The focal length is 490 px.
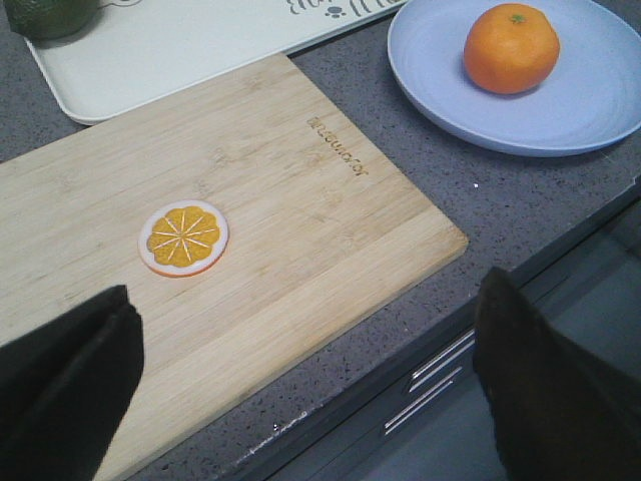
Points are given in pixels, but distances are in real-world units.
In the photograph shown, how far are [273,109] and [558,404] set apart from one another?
34.7 centimetres

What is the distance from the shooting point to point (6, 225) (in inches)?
12.89

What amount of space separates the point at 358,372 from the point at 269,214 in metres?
0.119

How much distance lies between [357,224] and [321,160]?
6.1 centimetres

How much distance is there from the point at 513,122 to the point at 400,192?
0.128 m

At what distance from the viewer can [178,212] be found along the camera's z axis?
0.333 m

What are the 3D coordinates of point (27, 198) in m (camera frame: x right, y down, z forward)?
(-0.201, -0.013, 0.340)

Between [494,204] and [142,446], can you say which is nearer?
[142,446]

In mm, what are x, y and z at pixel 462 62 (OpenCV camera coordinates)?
(126, -140, 443)

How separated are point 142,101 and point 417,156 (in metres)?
0.233

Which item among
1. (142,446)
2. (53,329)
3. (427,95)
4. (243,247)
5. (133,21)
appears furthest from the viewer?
(133,21)

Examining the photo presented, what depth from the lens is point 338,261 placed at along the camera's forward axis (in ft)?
1.049

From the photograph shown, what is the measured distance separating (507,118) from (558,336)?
0.357 metres

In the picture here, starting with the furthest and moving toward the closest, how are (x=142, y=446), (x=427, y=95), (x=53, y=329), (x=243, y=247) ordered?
(x=427, y=95) → (x=243, y=247) → (x=142, y=446) → (x=53, y=329)

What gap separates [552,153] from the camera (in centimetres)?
36.1

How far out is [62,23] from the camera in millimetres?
437

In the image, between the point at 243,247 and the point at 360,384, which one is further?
the point at 243,247

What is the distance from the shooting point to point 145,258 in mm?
313

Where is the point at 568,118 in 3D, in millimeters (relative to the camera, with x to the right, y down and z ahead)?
(201, -81, 404)

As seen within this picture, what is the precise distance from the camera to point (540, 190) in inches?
14.48

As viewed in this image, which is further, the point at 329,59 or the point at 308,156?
the point at 329,59

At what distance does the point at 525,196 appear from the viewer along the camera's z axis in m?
0.364

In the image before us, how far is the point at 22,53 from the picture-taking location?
45.2 cm
